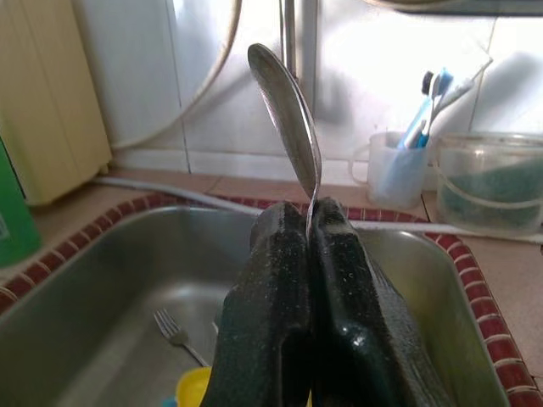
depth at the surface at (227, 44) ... 377 millimetres
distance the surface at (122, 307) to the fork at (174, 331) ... 73 millimetres
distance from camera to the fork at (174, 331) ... 444 millimetres
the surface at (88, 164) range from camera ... 466 millimetres
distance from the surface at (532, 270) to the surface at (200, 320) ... 377 millimetres
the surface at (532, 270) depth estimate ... 309 millimetres
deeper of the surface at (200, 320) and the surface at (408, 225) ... the surface at (200, 320)
